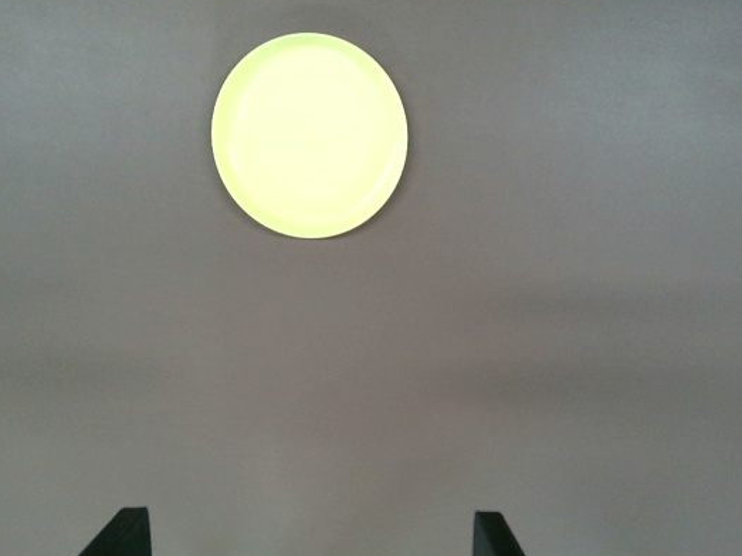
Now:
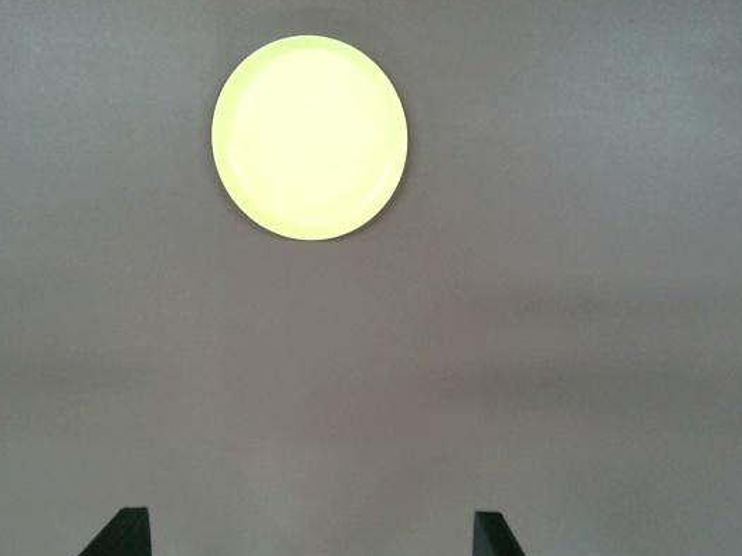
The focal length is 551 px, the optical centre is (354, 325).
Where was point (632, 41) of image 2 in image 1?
[632, 39]
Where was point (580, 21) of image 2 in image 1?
[581, 19]
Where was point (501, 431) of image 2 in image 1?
[501, 430]
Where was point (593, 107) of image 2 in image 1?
[594, 105]
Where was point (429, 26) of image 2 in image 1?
[429, 23]
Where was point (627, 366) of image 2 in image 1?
[628, 365]
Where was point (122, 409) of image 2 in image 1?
[122, 407]
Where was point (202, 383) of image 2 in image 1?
[201, 382]
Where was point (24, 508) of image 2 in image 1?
[24, 507]
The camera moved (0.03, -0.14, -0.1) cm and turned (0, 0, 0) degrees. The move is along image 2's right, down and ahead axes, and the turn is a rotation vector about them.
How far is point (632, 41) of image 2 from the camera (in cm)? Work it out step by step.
Match in image 1: (632, 39)
Lens distortion: small
Without the rotation = (632, 39) rotated by (0, 0, 0) degrees = (632, 39)
Parallax in y = 39 - 41 = -2 px, too small to triangulate
Estimated depth ≈ 51.4 cm
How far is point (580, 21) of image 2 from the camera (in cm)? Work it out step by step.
Match in image 1: (581, 19)
Lens distortion: small
Without the rotation = (581, 19) rotated by (0, 0, 0) degrees = (581, 19)
Parallax in y = 19 - 21 = -2 px, too small to triangulate
Estimated depth ≈ 50.9 cm
